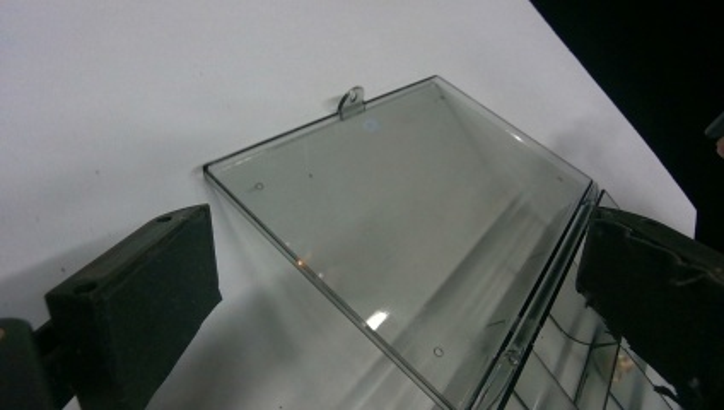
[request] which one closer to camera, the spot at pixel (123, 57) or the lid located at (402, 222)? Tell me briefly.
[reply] The spot at pixel (123, 57), it seems.
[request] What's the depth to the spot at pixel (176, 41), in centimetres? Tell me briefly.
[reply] 16.5 cm, roughly.
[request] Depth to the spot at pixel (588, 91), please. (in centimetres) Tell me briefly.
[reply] Looks like 42.6 cm.
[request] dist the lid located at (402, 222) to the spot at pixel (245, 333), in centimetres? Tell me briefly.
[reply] approx 9.2 cm
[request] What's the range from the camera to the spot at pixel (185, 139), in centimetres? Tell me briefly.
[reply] Roughly 14.6 cm from the viewpoint.
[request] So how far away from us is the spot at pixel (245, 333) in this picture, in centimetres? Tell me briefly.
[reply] Approximately 12.6 cm.
